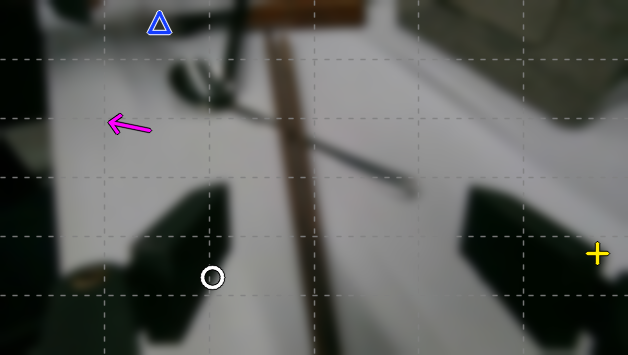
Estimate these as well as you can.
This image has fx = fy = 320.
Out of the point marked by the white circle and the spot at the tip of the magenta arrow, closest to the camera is the point marked by the white circle.
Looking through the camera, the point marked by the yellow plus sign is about 6.2 centimeters away.
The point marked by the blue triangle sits 29.6 centimeters from the camera.
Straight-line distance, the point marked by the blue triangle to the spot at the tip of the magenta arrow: 12.1 centimeters.
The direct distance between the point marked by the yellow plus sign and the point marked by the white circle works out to 8.6 centimeters.
